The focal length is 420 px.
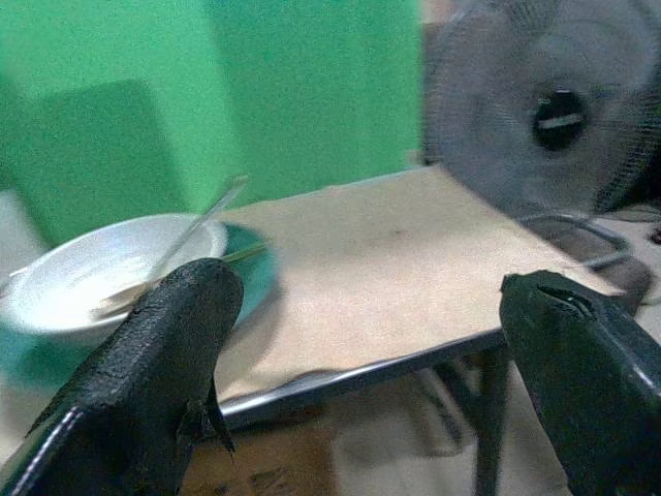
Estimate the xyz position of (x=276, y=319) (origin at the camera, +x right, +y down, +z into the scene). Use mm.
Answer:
(-48, 62, 357)

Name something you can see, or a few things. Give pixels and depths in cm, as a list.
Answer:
- bowl [98, 280]: 37.1 cm

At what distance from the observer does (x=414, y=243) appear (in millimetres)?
439

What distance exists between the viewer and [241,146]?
531mm

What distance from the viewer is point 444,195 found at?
0.53 metres

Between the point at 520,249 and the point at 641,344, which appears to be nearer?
the point at 641,344

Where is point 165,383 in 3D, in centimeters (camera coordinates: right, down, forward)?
(-2.6, 2.2, 6.6)

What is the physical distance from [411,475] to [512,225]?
65.4cm

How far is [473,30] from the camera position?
66.1cm

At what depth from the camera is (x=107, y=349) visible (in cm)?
6.5

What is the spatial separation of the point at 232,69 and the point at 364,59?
0.523 ft

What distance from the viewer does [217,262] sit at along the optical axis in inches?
3.61

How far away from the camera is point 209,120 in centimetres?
50.8

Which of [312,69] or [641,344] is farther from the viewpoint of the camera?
[312,69]

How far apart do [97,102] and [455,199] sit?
1.417 feet

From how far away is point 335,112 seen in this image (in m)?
0.54

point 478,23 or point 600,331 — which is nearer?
point 600,331

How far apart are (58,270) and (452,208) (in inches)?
15.97
